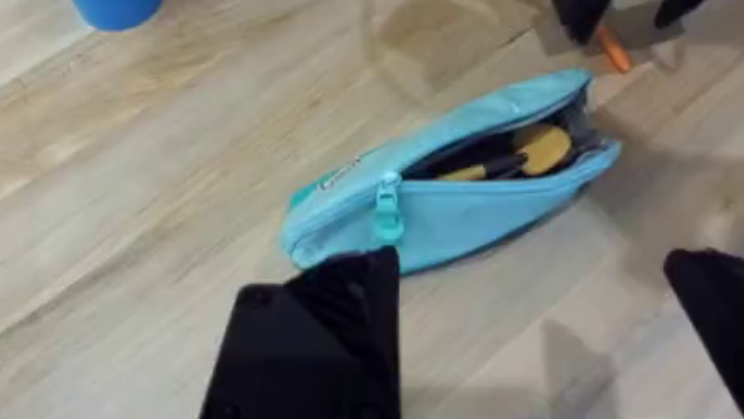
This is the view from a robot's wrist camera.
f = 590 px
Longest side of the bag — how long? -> 232 mm
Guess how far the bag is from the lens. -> 365 mm
